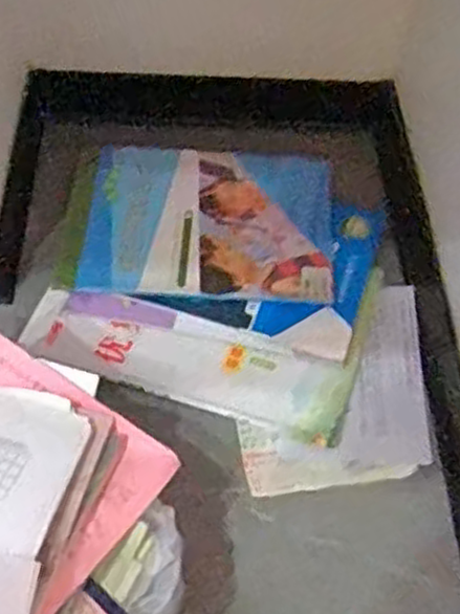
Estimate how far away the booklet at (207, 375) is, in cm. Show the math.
Endpoints: (34, 309), (343, 409)
Real size: about 29.2 cm
Size in the image = sqrt((343 - 34)^2 + (409 - 309)^2) = 325 px
Focal length: about 790 px
Depth = focal length * real size / size in the image = 790 * 29.2 / 325 = 71.0 cm
